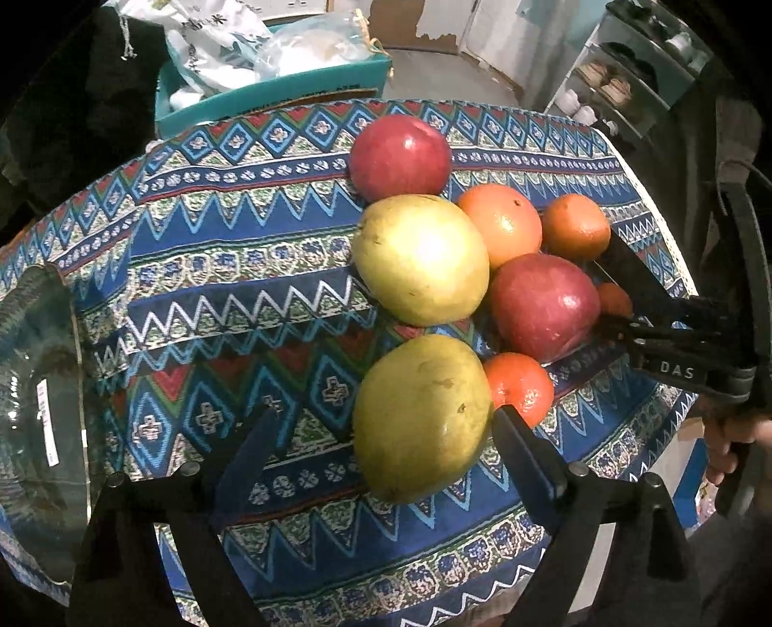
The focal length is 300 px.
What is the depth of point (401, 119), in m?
0.157
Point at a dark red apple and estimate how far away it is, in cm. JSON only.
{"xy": [400, 155], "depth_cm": 15.5}
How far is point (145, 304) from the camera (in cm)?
12.9
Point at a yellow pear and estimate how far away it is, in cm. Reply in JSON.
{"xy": [422, 405], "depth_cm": 10.5}
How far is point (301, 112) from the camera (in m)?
0.202
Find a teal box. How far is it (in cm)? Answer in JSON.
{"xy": [363, 79], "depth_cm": 32.7}
